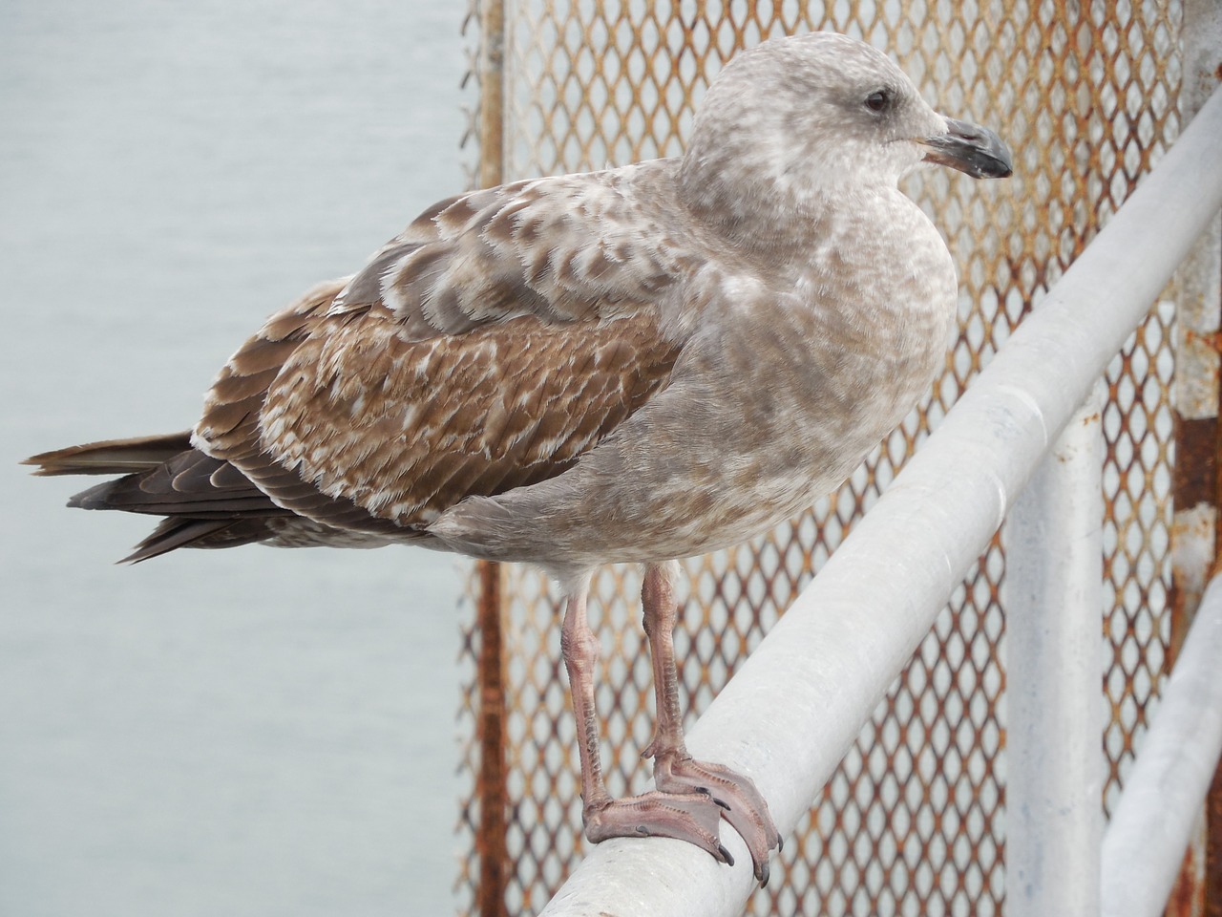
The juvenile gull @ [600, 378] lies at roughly 100.7 centimetres from the camera.
